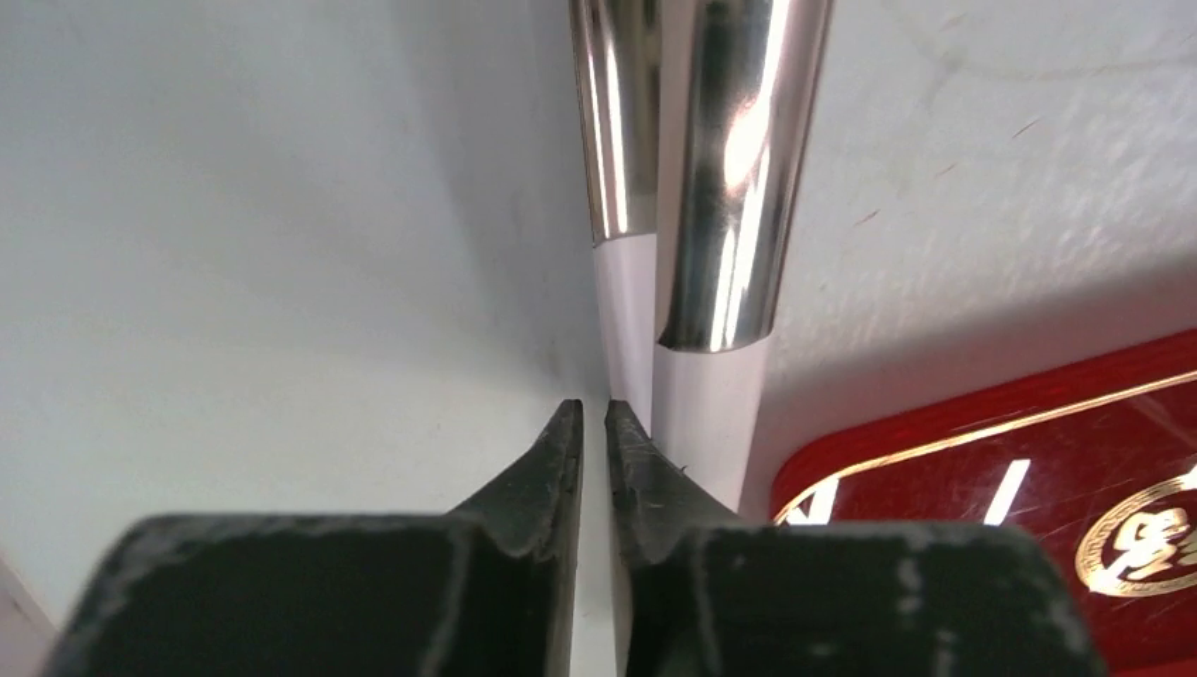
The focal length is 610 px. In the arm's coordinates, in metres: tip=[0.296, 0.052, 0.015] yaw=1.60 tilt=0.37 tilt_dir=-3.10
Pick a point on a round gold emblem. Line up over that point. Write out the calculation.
Round gold emblem: at (1137, 553)
Where the gripper would land: (593, 392)
Gap right in the image ≈ 0.168 m
Gap up in the image ≈ -0.061 m
Image right, in the arm's axes = (cos(yaw), sin(yaw)) = (cos(1.60), sin(1.60)) = (-0.029, 1.000)
Image up, in the arm's axes = (-sin(yaw), cos(yaw)) = (-1.000, -0.029)
Move = gap right × image right + gap up × image up = 0.168 × (-0.029, 1.000) + (-0.061) × (-1.000, -0.029) = (0.056, 0.170) m
New position = tip + move = (0.296, 0.052) + (0.056, 0.170) = (0.352, 0.222) m
Length of the move = √(0.056² + 0.170²) = 0.179 m
Lined up before the move (within 0.02 m)? 0.179 ≥ 0.02, so no
